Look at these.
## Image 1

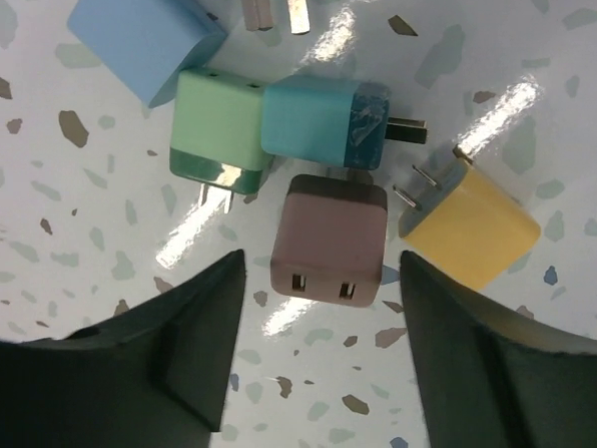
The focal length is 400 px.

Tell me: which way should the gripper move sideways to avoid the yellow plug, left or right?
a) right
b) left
b)
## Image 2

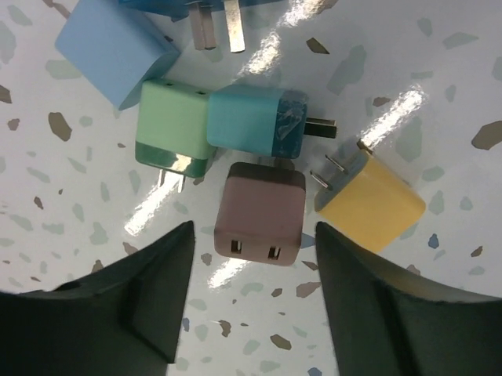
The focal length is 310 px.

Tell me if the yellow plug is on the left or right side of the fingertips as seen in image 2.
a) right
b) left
a)
